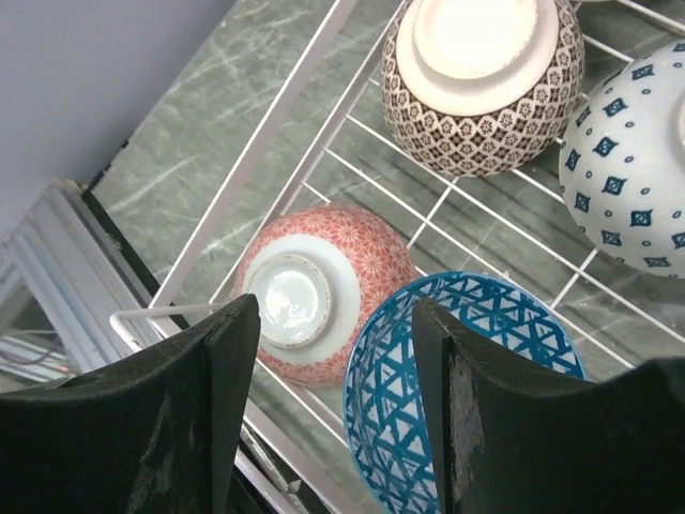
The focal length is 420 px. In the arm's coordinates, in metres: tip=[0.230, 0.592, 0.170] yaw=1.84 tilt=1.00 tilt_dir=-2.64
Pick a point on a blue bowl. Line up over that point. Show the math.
Blue bowl: pixel (386, 433)
Where the gripper would land: (395, 296)
Offset right in the image ≈ 0.001 m
Offset up in the image ≈ -0.063 m
Image right, in the arm's axes = (cos(yaw), sin(yaw)) = (cos(1.84), sin(1.84)) = (-0.266, 0.964)
Image up, in the arm's axes = (-sin(yaw), cos(yaw)) = (-0.964, -0.266)
Move = offset right · image right + offset up · image up = 0.001 · (-0.266, 0.964) + (-0.063) · (-0.964, -0.266) = (0.060, 0.018) m
Target = tip + move = (0.230, 0.592) + (0.060, 0.018) = (0.290, 0.610) m
Length of the move = √(0.060² + 0.018²) = 0.063 m
Lined up to begin with (within 0.02 m)? 0.063 ≥ 0.02, so no
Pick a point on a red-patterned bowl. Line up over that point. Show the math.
Red-patterned bowl: pixel (319, 268)
Where the gripper would land: (395, 296)
Offset right in the image ≈ -0.035 m
Offset up in the image ≈ 0.015 m
Image right, in the arm's axes = (cos(yaw), sin(yaw)) = (cos(1.84), sin(1.84)) = (-0.266, 0.964)
Image up, in the arm's axes = (-sin(yaw), cos(yaw)) = (-0.964, -0.266)
Move = offset right · image right + offset up · image up = -0.035 · (-0.266, 0.964) + 0.015 · (-0.964, -0.266) = (-0.005, -0.038) m
Target = tip + move = (0.230, 0.592) + (-0.005, -0.038) = (0.225, 0.554) m
Length of the move = √((-0.005)² + (-0.038)²) = 0.038 m
Lined up to begin with (within 0.02 m)? 0.038 ≥ 0.02, so no
